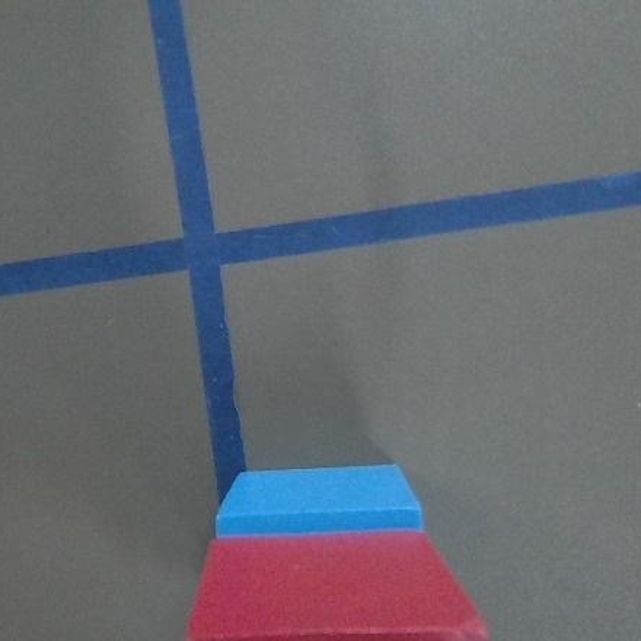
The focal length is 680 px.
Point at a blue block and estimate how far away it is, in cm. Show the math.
Pixel: (315, 501)
Edges: (222, 504), (416, 497)
Apparent span = √((416 − 222)² + (504 − 497)²) = 194 px
Physical span ≈ 5.0 cm
Depth = focal length × physical span / apparent span = 680 × 5.0 / 194 = 17.5 cm
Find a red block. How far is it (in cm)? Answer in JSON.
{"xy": [334, 603], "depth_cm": 13.6}
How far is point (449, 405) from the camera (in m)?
0.210
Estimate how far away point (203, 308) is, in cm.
21.4
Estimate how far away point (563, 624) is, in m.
0.211
